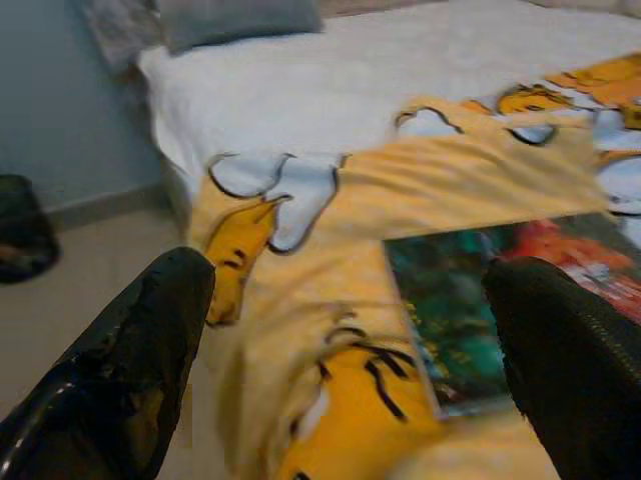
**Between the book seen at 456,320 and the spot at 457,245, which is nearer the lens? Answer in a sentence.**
Between the spot at 457,245 and the book seen at 456,320, the one more in the foreground is the book seen at 456,320.

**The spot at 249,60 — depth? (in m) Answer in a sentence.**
The spot at 249,60 has a depth from the camera of 0.892 metres.

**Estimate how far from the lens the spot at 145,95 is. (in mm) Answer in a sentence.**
In camera coordinates, the spot at 145,95 has a depth of 1112 millimetres.

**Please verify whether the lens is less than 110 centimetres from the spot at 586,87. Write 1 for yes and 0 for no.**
1

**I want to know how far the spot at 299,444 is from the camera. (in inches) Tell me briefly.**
The spot at 299,444 sits 9.9 inches from the camera.

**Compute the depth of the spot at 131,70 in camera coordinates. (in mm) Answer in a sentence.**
The camera sees the spot at 131,70 at a depth of 1069 millimetres.

